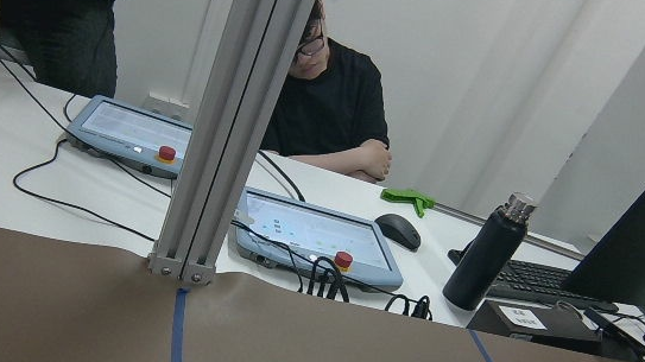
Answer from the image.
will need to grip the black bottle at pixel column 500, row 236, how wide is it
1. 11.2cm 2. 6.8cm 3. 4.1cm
2
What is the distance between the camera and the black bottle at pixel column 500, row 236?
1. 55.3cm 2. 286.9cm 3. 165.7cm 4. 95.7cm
4
